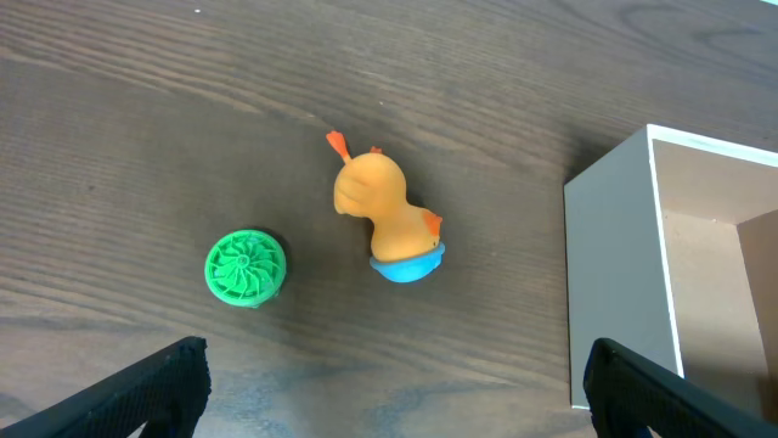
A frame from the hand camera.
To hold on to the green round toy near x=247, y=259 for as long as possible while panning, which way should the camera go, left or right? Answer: left
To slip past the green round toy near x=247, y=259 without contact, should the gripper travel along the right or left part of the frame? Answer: right
